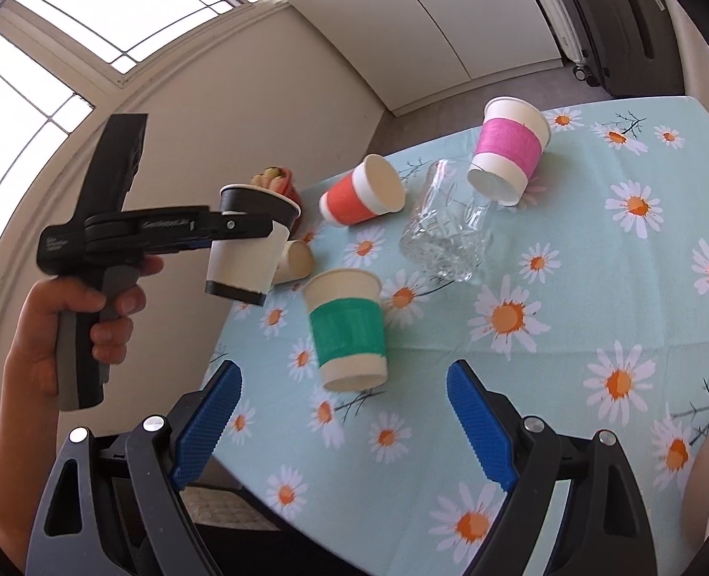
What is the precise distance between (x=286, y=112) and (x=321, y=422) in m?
1.074

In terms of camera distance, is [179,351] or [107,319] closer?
[107,319]

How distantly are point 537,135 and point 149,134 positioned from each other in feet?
2.841

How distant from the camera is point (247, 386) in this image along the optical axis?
365mm

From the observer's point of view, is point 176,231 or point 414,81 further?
point 414,81

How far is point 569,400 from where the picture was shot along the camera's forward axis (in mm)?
144

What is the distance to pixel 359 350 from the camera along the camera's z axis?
0.219 meters

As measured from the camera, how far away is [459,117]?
1.098 metres

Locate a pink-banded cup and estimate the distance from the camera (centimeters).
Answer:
(510,151), 21.0 centimeters

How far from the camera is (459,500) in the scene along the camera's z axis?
154mm

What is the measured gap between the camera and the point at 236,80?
77.9 cm

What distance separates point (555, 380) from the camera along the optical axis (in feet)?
0.516

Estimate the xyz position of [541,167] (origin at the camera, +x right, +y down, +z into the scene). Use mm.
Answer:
(193, -122, 239)

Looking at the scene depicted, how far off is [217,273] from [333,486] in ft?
0.682

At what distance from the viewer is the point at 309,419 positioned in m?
0.274

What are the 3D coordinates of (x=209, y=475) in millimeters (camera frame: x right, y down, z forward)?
(-418, 553, 656)

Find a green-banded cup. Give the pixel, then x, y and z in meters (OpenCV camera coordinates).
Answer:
[348,329], at (-0.005, 0.032, 0.227)

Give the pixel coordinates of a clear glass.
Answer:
[450,222]

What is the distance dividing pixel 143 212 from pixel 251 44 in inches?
45.89

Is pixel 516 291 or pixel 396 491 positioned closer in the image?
pixel 396 491
